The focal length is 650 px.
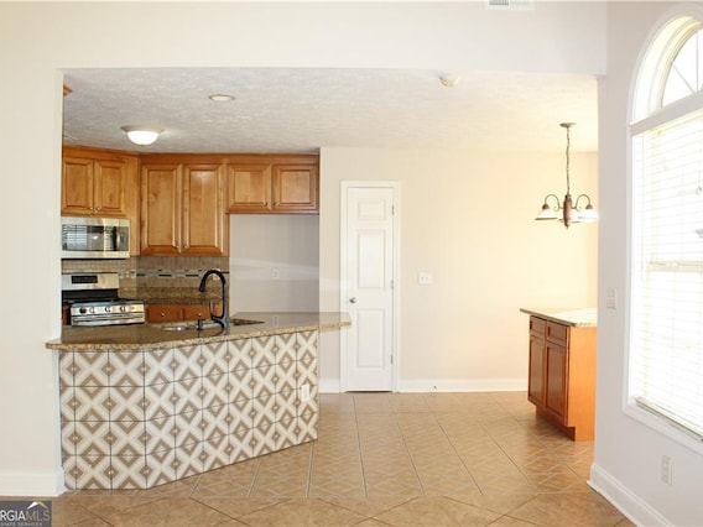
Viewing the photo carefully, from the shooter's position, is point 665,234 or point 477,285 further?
point 477,285

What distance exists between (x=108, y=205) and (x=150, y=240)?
0.54 metres

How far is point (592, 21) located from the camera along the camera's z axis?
371cm

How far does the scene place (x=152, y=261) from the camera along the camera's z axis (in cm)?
707

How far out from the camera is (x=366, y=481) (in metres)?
3.98

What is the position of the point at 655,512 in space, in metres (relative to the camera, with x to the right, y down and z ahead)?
(1.49, 1.22, 3.14)

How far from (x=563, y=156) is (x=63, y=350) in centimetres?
493

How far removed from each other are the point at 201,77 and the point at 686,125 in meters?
2.65

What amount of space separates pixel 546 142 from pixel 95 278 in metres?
4.63

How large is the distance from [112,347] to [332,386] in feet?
10.0

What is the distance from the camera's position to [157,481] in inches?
154

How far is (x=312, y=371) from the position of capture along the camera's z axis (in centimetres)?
475

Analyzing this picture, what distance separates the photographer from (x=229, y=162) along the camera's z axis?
22.1 ft

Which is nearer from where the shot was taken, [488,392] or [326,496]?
[326,496]

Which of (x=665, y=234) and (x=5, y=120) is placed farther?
(x=5, y=120)

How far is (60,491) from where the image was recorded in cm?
377

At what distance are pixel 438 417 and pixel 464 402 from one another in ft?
2.03

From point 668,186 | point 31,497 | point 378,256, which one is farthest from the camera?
point 378,256

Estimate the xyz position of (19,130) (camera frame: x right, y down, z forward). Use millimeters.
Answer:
(-1892, -758, 3747)

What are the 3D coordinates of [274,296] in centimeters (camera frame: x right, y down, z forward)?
(-85, 36, 715)

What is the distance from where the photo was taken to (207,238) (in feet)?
22.3

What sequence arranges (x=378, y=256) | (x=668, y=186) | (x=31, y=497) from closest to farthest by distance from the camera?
(x=668, y=186) < (x=31, y=497) < (x=378, y=256)

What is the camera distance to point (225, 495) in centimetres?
376
